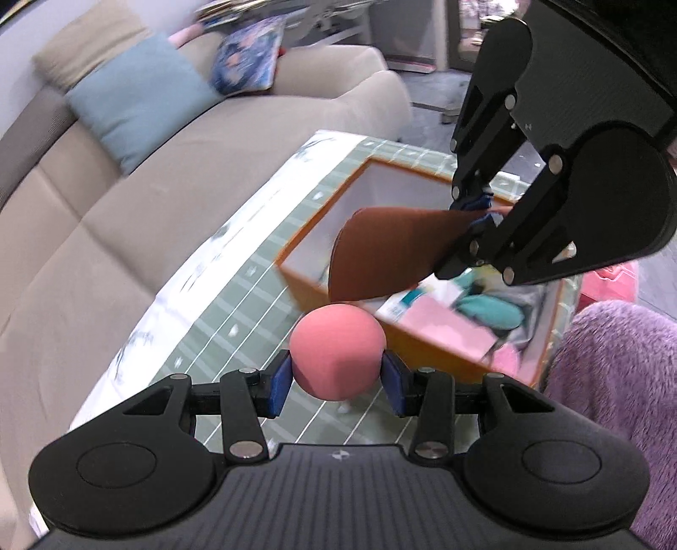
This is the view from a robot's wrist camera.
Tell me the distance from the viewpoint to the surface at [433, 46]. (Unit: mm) About 1638 millimetres
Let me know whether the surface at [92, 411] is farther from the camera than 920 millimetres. No
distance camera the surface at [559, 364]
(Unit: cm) About 28.2 centimetres
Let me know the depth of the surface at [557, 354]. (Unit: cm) About 29.8 centimetres
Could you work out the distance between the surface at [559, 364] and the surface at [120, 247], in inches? About 33.4 inches
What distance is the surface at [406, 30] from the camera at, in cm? About 160.5 centimetres
